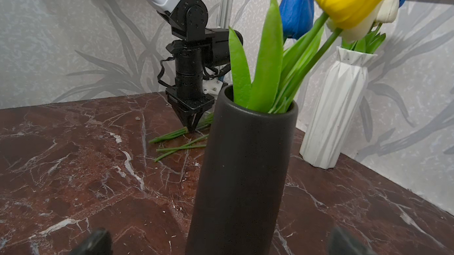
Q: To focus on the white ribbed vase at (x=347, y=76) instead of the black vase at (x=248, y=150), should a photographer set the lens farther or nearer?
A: Farther
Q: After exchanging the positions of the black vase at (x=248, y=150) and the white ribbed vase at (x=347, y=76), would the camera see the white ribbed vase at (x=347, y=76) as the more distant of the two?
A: No
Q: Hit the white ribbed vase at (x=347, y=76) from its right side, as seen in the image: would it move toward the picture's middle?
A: Yes
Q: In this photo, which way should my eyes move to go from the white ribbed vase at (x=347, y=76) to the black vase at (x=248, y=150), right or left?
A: Left
